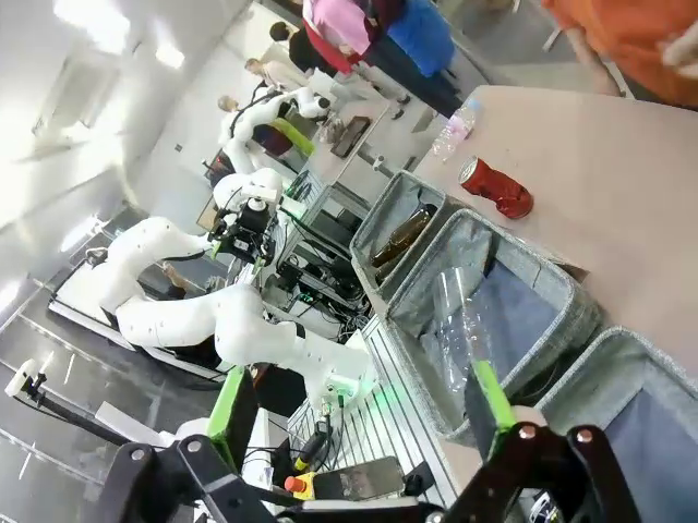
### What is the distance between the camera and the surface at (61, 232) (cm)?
about 315.4 centimetres

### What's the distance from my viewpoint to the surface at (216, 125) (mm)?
about 5022 millimetres

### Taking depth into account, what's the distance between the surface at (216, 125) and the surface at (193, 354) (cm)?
about 329.7 centimetres

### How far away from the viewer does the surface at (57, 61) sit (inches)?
about 67.7 inches

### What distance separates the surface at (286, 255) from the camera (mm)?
about 2246 millimetres

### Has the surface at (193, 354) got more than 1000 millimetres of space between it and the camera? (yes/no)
yes

